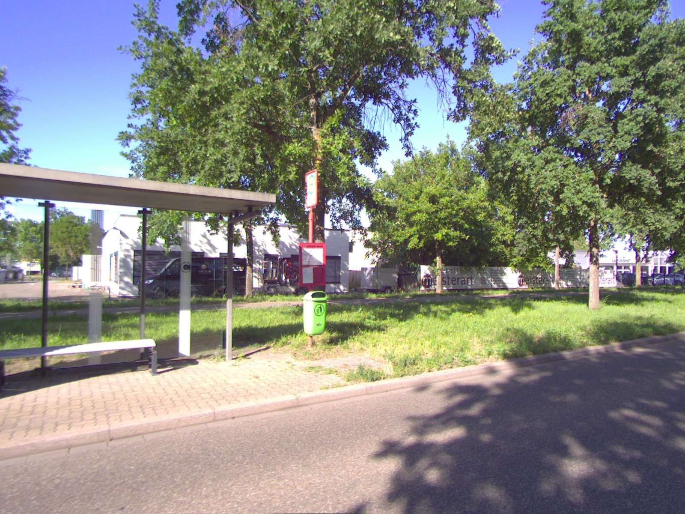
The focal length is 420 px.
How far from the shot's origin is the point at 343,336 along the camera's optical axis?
8.44m

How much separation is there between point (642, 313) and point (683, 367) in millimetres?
6614

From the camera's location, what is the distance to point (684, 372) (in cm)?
658

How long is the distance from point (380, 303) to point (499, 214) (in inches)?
864

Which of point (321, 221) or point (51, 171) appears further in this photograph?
point (321, 221)

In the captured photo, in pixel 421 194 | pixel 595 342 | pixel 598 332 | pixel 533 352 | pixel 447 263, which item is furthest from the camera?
pixel 447 263

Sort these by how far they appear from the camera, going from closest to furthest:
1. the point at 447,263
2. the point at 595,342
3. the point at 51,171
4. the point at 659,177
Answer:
1. the point at 51,171
2. the point at 595,342
3. the point at 659,177
4. the point at 447,263

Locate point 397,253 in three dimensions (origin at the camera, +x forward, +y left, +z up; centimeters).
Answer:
(2981, -387, 25)

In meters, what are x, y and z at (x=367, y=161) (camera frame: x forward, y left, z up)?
(8.09, -0.46, 1.75)

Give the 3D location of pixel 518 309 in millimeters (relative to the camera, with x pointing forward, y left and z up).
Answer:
(13305, -5408, -1571)

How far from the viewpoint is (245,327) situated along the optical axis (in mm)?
9312

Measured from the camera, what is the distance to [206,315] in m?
11.5

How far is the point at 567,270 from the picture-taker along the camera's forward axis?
38.0 meters

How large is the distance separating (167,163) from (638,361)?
920cm

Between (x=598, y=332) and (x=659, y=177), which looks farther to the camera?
(x=659, y=177)

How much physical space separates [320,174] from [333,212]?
283cm

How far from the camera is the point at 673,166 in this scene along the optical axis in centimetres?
1277

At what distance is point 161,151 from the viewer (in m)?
8.21

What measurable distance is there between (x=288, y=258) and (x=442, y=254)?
11.8 metres

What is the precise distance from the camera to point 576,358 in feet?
25.2

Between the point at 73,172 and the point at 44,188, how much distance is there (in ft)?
2.41

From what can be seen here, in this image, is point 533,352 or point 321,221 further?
point 321,221

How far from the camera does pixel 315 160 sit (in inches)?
349
